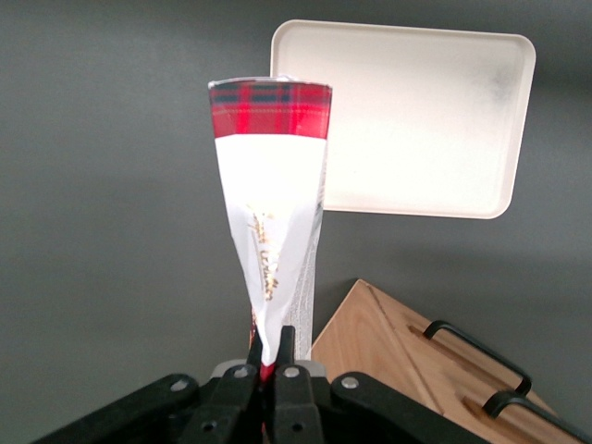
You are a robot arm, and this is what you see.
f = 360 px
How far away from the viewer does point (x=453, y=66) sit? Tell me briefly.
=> Approximately 51.5 centimeters.
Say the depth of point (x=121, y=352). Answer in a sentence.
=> The camera is 61.3 centimeters from point (x=121, y=352).
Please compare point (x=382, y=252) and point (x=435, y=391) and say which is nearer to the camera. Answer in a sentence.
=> Point (x=435, y=391) is nearer.
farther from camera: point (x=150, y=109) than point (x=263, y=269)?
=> Yes
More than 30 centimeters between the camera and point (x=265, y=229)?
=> No
